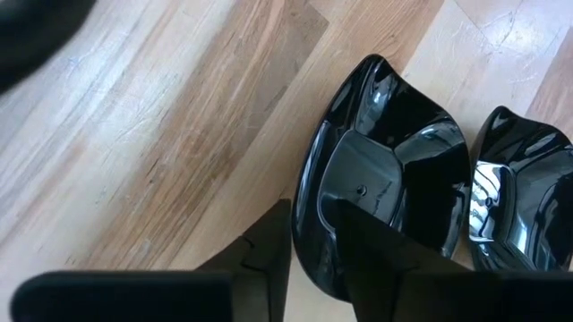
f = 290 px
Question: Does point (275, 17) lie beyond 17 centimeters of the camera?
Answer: no

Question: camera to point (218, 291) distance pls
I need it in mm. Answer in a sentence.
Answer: The distance from the camera to point (218, 291) is 35 millimeters.

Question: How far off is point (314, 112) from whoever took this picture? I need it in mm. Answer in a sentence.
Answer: The range from the camera to point (314, 112) is 129 millimeters.

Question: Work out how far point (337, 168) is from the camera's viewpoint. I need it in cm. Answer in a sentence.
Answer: From the lens, point (337, 168) is about 10.4 centimeters away.

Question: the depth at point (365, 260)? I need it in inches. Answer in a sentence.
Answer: In this image, the depth of point (365, 260) is roughly 3.0 inches.

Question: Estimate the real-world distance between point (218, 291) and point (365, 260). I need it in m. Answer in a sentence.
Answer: A string stretched from point (218, 291) to point (365, 260) would measure 0.050 meters.

